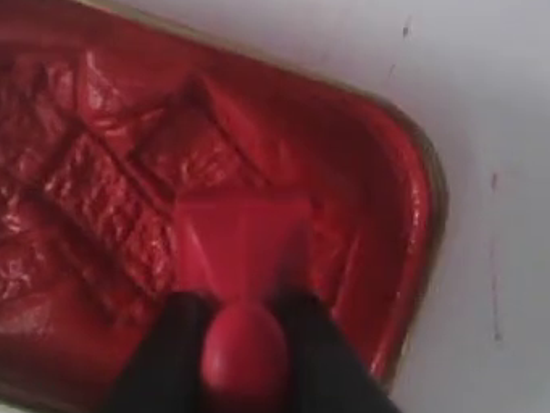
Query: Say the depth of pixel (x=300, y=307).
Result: approx. 11.4 cm
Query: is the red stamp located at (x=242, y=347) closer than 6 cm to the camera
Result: nope
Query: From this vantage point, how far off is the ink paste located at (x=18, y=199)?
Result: approx. 16.9 cm
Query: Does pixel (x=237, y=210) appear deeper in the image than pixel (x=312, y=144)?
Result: nope
